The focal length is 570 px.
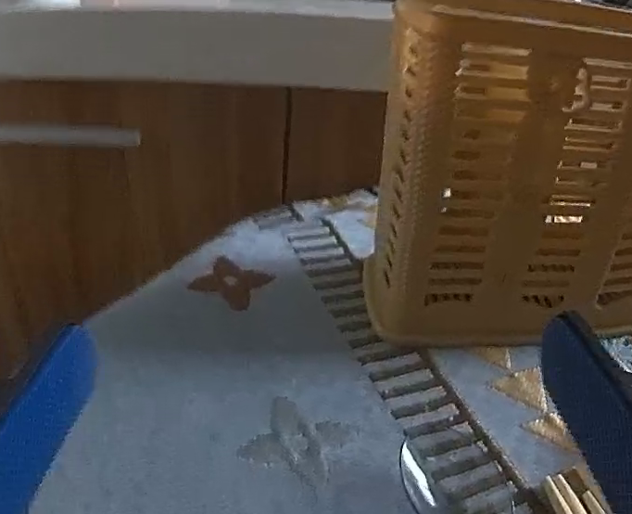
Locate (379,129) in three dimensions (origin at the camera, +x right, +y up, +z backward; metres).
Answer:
(0.044, 0.088, -0.389)

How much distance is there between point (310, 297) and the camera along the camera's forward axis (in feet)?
0.909

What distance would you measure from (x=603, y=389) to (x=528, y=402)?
0.150 meters

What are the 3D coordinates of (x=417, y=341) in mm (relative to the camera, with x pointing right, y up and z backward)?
(45, -38, -249)

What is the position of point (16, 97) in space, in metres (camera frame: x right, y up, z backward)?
(-0.217, 0.107, -0.360)

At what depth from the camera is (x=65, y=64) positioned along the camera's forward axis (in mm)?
343

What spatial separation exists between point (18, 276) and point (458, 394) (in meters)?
0.387

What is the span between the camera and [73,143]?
0.379 metres

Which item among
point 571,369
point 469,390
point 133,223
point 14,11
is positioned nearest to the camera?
point 571,369

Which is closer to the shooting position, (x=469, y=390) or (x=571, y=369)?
(x=571, y=369)

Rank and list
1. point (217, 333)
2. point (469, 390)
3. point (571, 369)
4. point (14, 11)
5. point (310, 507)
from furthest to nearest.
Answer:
point (14, 11) → point (217, 333) → point (469, 390) → point (310, 507) → point (571, 369)

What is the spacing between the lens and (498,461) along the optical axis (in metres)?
0.198

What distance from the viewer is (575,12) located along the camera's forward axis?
23.4 cm

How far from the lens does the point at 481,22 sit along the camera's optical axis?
17.0cm

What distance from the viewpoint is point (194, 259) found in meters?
0.298

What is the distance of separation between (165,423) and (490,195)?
151mm

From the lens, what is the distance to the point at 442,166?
204mm

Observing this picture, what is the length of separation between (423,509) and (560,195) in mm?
129

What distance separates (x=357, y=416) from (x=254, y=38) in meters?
0.242

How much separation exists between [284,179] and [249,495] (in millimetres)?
268

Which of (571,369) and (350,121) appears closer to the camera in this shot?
(571,369)

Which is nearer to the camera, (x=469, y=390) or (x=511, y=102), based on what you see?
(x=511, y=102)

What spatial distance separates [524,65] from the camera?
0.179 metres
